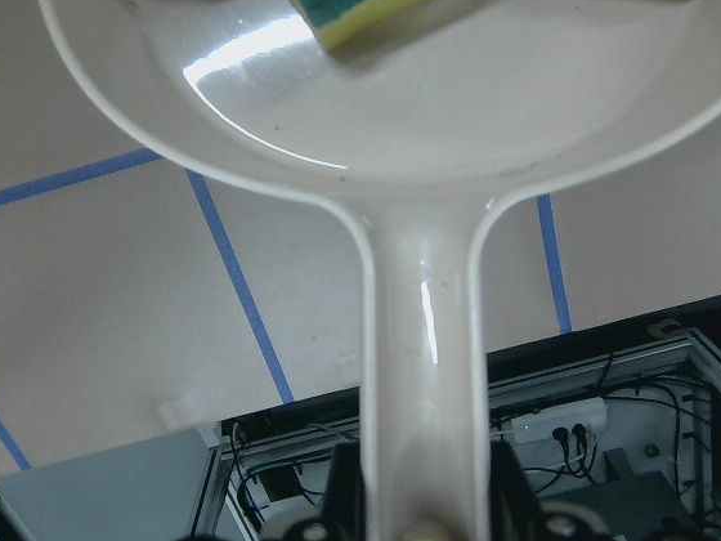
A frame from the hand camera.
**Question:** Measure the straight-line distance from the spot at (621, 90) to the spot at (433, 524). Report lengths in millimeters. Leave out the unit.
**Answer:** 141

**Question:** In this image, is the spot at (305, 475) over 600 millimetres away from the camera?
**Answer:** Yes

**Question:** distance camera the spot at (621, 90)
Report lengths in millimeters. Leave out the unit.
**Answer:** 184

**Question:** Could you estimate how far the spot at (600, 160) is from the camera, in millimeters? Leave out the unit.
**Answer:** 148

**Question:** From where the camera sits, does the spot at (433, 524) lie nearer than the spot at (616, 436)?
**Answer:** Yes

